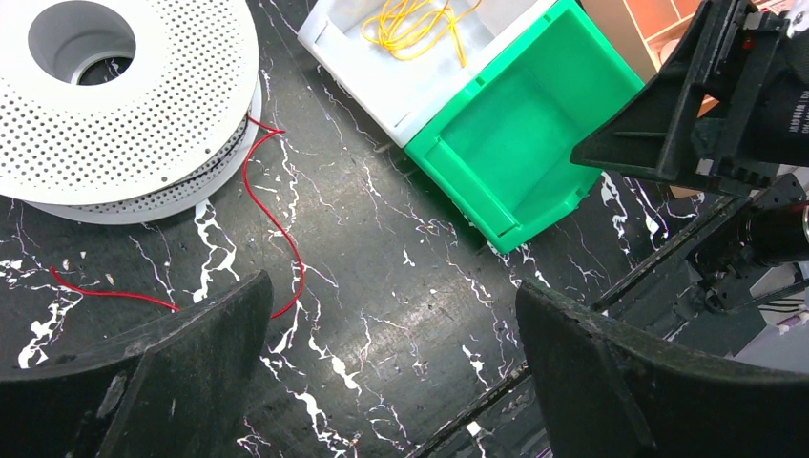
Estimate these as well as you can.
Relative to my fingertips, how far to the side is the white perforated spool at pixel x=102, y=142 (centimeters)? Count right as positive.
-16.8
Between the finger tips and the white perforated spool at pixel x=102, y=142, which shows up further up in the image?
the white perforated spool at pixel x=102, y=142
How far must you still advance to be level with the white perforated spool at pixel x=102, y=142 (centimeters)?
10.9
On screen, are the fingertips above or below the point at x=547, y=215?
below
